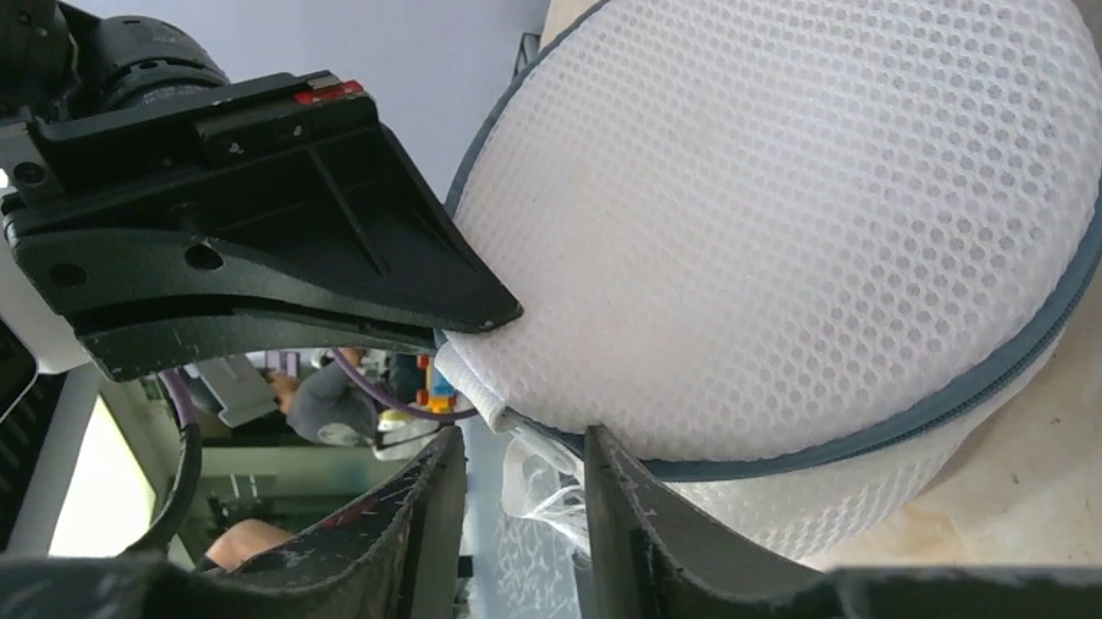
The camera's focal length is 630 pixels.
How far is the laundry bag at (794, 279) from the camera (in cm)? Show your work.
Physical span: about 12.7 cm
Opposite edges: (501, 279), (1089, 279)
Apparent span = 1089 - 501 = 588 px
Distance from the camera = focal length * physical span / apparent span = 630 * 12.7 / 588 = 13.6 cm
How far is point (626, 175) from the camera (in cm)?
16.5
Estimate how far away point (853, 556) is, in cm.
20.7
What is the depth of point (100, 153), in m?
0.165
